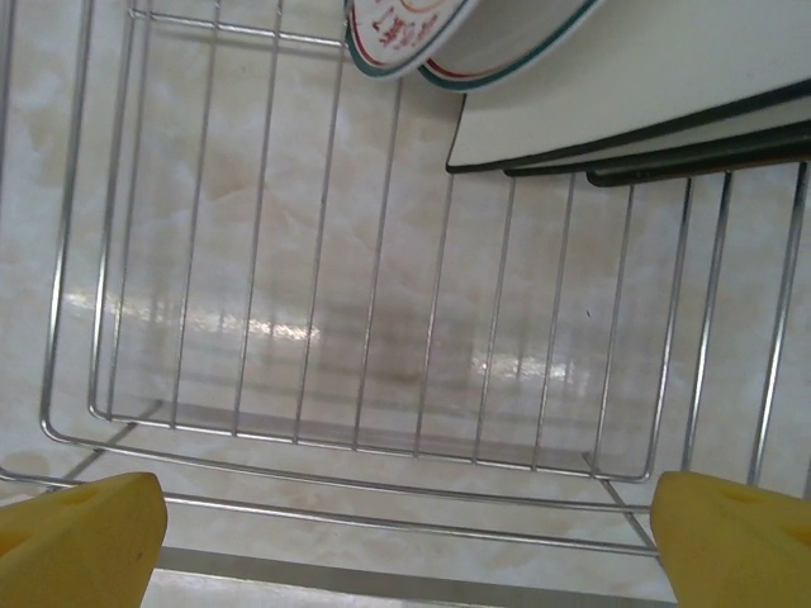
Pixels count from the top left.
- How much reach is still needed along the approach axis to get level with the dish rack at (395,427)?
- 5.8 in
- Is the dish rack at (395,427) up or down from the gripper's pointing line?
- Down
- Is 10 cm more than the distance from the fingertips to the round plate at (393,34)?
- Nope
